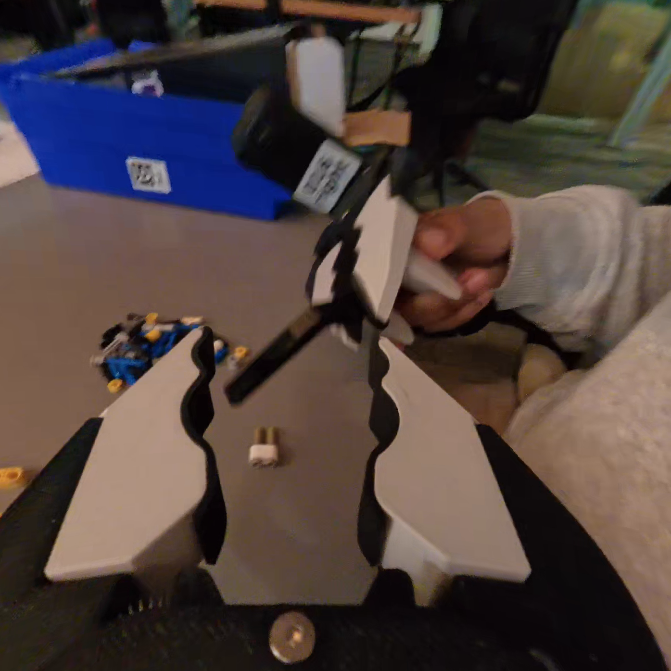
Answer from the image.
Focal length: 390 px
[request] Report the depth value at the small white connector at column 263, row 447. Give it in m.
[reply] About 0.208 m
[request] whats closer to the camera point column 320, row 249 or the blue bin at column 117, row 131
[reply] Point column 320, row 249
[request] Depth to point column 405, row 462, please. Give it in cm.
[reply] About 8.0 cm
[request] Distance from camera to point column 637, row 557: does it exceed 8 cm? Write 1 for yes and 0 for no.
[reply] 1
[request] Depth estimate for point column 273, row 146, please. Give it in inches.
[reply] About 9.8 in
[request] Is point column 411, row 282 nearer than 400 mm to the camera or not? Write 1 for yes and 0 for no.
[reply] 1
